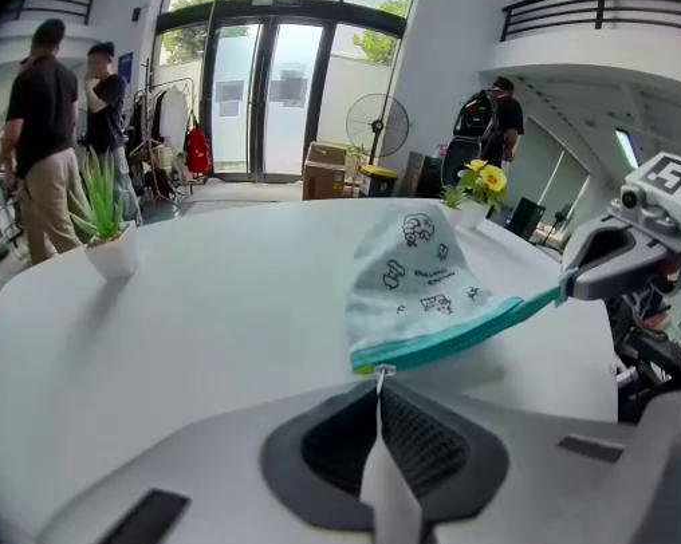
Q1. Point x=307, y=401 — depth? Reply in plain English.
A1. 11.7 cm or so.

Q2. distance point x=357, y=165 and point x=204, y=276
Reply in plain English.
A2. Looks like 282.4 cm.

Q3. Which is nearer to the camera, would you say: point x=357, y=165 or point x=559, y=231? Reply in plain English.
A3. Point x=357, y=165 is the nearer one.

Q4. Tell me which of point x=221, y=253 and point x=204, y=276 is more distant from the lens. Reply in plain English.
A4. Point x=221, y=253, it's more distant.

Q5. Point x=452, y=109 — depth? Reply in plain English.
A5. Roughly 209.0 cm.

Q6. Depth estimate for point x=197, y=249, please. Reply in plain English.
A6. Looks like 23.3 cm.

